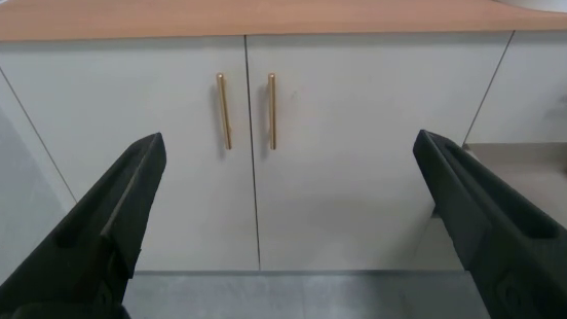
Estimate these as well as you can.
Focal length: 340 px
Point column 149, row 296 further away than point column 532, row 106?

yep

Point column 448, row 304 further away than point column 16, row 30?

yep

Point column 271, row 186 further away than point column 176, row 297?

nope

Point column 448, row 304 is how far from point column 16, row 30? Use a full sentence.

Measured point to point, point column 16, row 30 and point column 448, row 304 are 1184 mm apart.

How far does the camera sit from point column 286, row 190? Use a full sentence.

The picture puts point column 286, row 190 at a depth of 726 mm.

